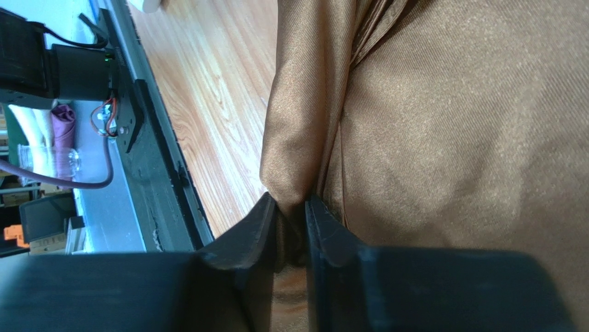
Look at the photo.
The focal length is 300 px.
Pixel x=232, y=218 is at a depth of 21.8 cm.
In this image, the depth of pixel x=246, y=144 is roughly 19.7 cm.
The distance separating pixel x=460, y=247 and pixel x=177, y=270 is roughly 10.2 cm.
